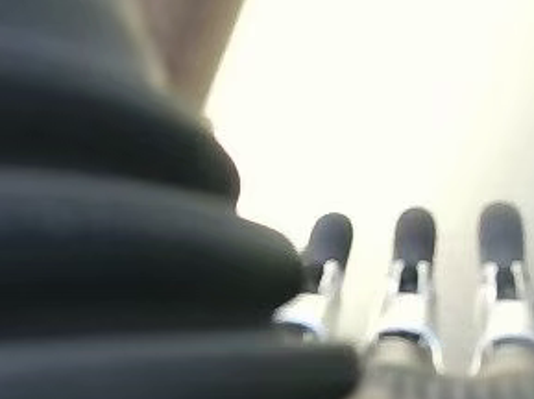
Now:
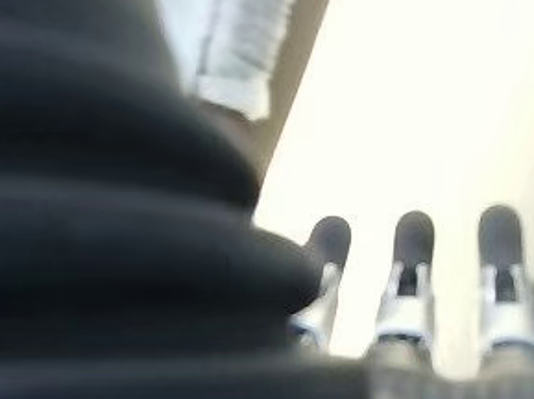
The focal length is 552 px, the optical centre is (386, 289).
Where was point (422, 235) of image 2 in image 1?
on the gripper
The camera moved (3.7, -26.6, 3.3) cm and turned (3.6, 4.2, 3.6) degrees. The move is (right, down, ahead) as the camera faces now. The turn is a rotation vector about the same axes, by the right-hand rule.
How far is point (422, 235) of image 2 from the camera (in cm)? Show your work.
Match in image 1: it moves with the camera, so can't triangulate
Depth ≈ 14.6 cm
